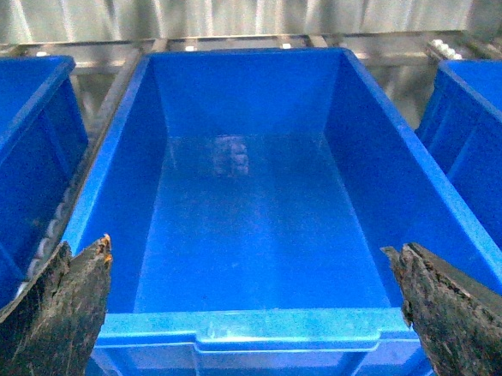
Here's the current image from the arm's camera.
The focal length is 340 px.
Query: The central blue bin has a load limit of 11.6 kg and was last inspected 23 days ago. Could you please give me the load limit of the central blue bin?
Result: 11.6 kg
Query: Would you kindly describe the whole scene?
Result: An open blue bin sits in the middle of the view, with parts of other blue bins on its left and right. Dark, textured gripper fingers reach in from the lower corners, and a metallic bar runs behind the bins.
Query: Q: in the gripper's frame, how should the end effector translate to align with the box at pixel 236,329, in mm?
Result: left by 2 mm and down by 130 mm
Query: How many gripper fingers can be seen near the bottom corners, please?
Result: There are two gripper fingers in view.
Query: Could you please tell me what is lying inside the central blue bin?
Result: Nothing, it looks empty.
